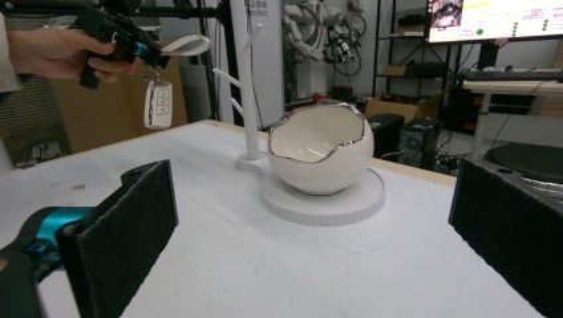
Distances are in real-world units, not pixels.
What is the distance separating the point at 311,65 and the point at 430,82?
1.139 meters

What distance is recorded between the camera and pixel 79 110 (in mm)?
1607

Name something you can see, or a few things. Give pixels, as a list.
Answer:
- bowl [325, 150]

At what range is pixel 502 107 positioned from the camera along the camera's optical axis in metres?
1.689

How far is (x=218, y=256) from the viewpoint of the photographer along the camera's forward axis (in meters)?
0.288

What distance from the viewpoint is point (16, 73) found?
38.5 cm

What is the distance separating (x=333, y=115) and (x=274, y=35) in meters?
2.215

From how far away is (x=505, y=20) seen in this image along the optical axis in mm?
1285

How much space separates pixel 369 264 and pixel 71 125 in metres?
1.856

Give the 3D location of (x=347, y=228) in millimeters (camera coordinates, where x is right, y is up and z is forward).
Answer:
(73, -77, 319)

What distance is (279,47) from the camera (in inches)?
95.58

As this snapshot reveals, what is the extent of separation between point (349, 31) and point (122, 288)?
3341 millimetres

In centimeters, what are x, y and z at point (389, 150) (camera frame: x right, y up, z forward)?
(65.2, 5.0, 173.1)

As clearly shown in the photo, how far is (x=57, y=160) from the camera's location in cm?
58.0

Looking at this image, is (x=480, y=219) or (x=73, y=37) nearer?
(x=480, y=219)

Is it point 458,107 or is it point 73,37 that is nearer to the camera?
point 73,37

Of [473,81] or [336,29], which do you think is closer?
[473,81]

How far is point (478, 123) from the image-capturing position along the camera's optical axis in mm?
1448
